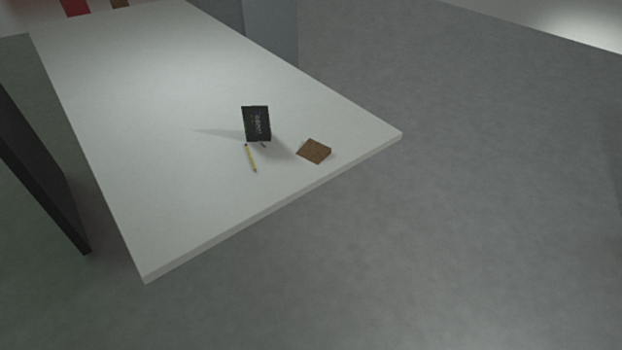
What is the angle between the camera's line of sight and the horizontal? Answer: 44 deg
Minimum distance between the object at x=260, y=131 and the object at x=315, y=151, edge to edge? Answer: 10.1 cm
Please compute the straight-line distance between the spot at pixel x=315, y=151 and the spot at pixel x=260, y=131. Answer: 18.3 cm
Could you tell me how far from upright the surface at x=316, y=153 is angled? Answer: 75 deg
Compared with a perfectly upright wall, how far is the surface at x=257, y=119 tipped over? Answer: 0 deg
